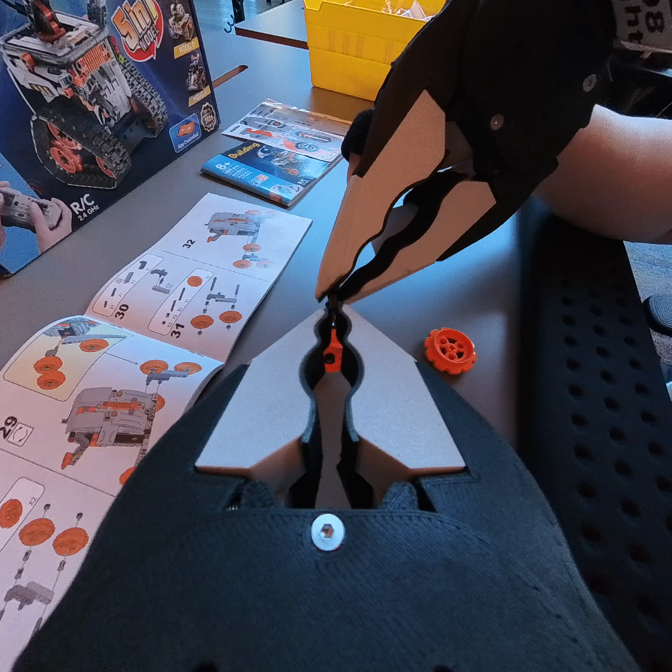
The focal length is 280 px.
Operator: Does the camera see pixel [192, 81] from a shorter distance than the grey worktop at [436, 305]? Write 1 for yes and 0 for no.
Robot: 0
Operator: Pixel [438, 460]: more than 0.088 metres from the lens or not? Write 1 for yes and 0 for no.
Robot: 0
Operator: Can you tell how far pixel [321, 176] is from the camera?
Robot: Measured from the camera, pixel [321, 176] is 34.9 centimetres away.
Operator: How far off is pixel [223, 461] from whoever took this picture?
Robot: The range from the camera to pixel [223, 461] is 6.6 centimetres.
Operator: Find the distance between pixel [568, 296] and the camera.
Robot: Along the camera's viewing axis, pixel [568, 296] is 23.9 centimetres out.
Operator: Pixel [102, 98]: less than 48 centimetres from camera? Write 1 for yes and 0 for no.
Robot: 1
